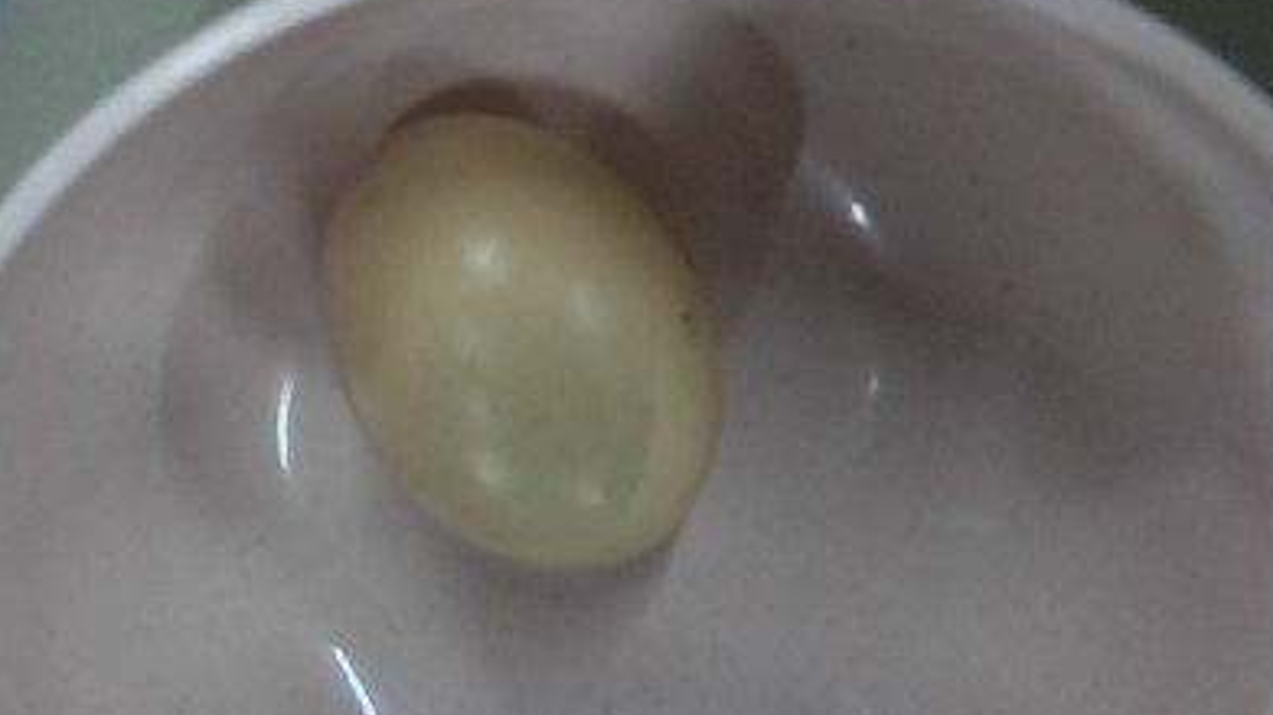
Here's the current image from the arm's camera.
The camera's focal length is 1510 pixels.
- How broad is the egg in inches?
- Measured across, the egg comes to 2.1 inches.
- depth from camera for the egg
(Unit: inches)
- The distance from the camera to the egg is 6.7 inches.
